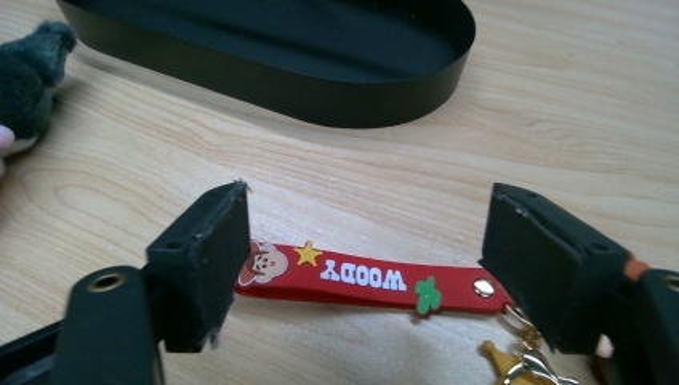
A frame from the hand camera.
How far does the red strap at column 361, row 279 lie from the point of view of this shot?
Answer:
Looks like 5.1 inches.
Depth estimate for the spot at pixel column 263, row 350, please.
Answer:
4.7 inches from the camera.
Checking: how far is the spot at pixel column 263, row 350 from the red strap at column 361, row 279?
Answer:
Somewhere around 1.6 inches.
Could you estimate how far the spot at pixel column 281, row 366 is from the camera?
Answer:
4.6 inches or so.
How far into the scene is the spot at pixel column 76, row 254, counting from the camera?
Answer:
It's about 5.4 inches away.
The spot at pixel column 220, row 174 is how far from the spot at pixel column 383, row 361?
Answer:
It's about 4.3 inches.
